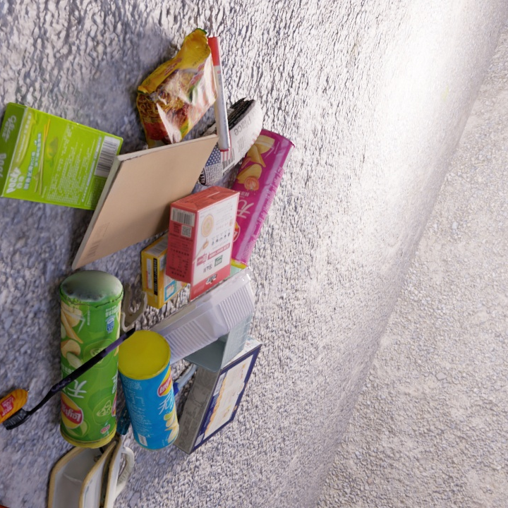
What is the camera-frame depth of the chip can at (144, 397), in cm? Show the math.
Edges: (141, 330), (153, 449)
Actual size across the line of sight: about 16.5 cm
Apparent size = sqrt((153 - 141)^2 + (449 - 330)^2) = 120 px
Focal length: about 650 px
Depth = focal length * actual size / apparent size = 650 * 16.5 / 120 = 89.4 cm
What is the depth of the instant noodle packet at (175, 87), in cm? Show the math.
Edges: (201, 29), (149, 146)
Actual size across the line of sight: about 15.3 cm
Apparent size = sqrt((201 - 149)^2 + (146 - 29)^2) = 128 px
Depth = focal length * actual size / apparent size = 650 * 15.3 / 128 = 77.7 cm
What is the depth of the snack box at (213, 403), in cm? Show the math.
Edges: (259, 342), (175, 445)
Actual size across the line of sight: about 24.4 cm
Apparent size = sqrt((259 - 175)^2 + (445 - 342)^2) = 133 px
Depth = focal length * actual size / apparent size = 650 * 24.4 / 133 = 119.2 cm
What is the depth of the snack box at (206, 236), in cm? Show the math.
Edges: (205, 189), (192, 299)
Actual size across the line of sight: about 15.0 cm
Apparent size = sqrt((205 - 192)^2 + (299 - 189)^2) = 111 px
Depth = focal length * actual size / apparent size = 650 * 15.0 / 111 = 87.8 cm
